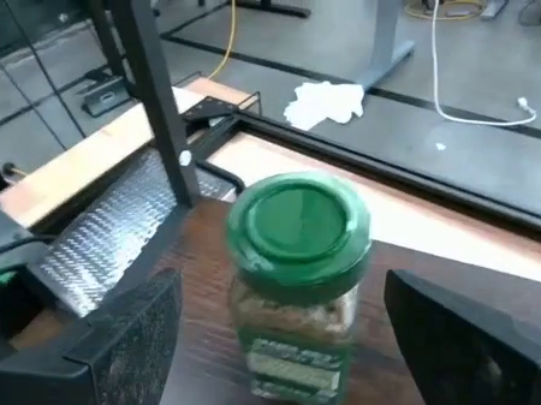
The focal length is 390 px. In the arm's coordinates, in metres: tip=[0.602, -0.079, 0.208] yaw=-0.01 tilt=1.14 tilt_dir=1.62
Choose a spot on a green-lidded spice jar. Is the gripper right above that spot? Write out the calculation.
Green-lidded spice jar: at (296, 289)
Spot straight below the gripper: (286, 285)
Gap right in the image ≈ 0.003 m
Gap up in the image ≈ -0.002 m
Image right, in the arm's axes = (cos(yaw), sin(yaw)) = (cos(-0.01), sin(-0.01)) = (1.000, -0.010)
Image up, in the arm's axes = (-sin(yaw), cos(yaw)) = (0.010, 1.000)
Move = gap right × image right + gap up × image up = 0.003 × (1.000, -0.010) + (-0.002) × (0.010, 1.000) = (0.003, -0.002) m
Target = tip + move = (0.602, -0.079) + (0.003, -0.002) = (0.605, -0.081) m
Length of the move = √(0.003² + (-0.002)²) = 0.004 m
Lined up (within 0.02 m)? 0.004 < 0.02, so yes
